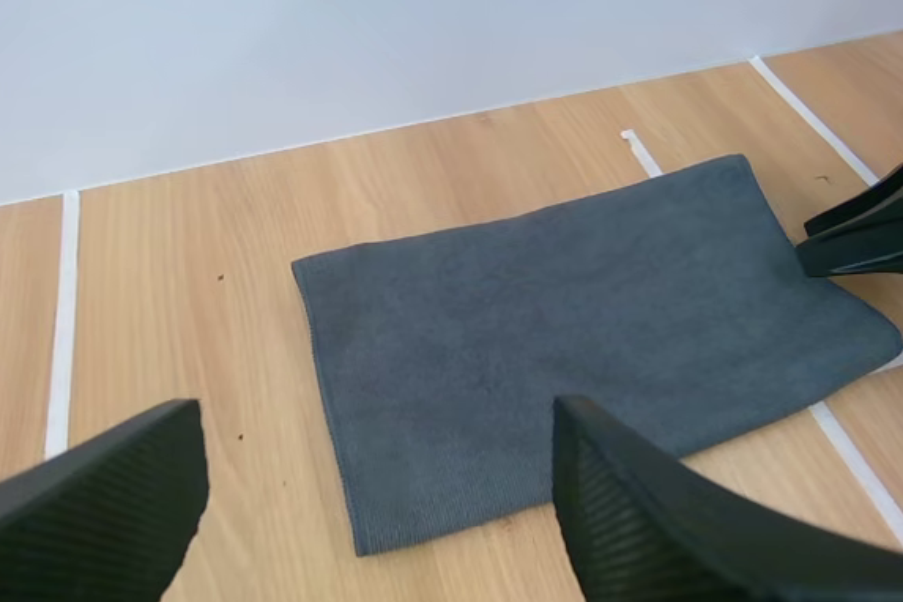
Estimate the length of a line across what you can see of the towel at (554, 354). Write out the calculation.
Real size: about 34.8 cm
Endpoints: (324, 409), (838, 287)
Apparent size = sqrt((838 - 324)^2 + (409 - 287)^2) = 528 px
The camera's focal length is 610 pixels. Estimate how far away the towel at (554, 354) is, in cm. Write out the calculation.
Depth = focal length * real size / apparent size = 610 * 34.8 / 528 = 40.2 cm
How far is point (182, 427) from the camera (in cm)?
10.9
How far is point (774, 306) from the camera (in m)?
0.40
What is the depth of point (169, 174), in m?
0.48
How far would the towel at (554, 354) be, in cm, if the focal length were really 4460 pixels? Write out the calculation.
Depth = focal length * real size / apparent size = 4460 * 34.8 / 528 = 294.0 cm
